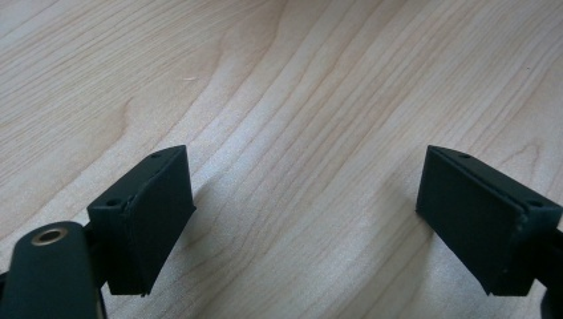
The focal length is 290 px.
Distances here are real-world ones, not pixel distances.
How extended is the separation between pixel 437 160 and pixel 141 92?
118 millimetres

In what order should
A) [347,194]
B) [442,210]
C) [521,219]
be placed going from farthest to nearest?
[347,194] → [442,210] → [521,219]

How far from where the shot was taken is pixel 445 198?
78mm

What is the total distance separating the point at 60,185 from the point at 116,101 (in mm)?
40

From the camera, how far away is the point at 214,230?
10.0 centimetres

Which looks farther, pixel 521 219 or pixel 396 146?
pixel 396 146

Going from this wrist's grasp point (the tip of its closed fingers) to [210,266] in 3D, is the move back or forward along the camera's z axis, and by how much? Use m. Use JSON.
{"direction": "back", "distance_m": 0.019}

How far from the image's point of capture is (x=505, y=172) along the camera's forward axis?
4.25 inches

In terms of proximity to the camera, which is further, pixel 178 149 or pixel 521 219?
pixel 178 149

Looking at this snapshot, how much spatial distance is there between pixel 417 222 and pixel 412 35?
0.308 ft

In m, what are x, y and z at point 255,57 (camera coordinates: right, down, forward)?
(-0.012, -0.047, 0.134)

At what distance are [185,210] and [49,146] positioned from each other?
67 millimetres

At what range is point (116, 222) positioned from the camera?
0.063 metres

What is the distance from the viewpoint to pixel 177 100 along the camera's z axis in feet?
0.405

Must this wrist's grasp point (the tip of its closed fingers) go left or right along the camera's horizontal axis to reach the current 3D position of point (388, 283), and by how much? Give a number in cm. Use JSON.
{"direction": "right", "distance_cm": 2.5}

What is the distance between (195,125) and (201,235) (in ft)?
0.148

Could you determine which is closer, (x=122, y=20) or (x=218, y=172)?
(x=218, y=172)

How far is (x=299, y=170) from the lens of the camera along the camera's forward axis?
0.110 m

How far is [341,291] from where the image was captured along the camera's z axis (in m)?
0.091

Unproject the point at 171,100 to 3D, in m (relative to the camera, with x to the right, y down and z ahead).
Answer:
(-0.047, -0.025, 0.123)

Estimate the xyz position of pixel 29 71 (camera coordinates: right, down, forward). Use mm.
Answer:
(-115, -40, 131)

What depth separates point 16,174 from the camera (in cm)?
10.8

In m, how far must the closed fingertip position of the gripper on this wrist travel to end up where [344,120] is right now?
0.030

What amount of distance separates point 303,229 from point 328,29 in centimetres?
9.9

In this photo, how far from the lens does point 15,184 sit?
0.107 m

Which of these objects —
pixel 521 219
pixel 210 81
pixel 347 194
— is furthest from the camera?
pixel 210 81

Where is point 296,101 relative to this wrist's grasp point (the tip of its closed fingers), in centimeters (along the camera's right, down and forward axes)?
(-0.3, -3.2, 1.0)
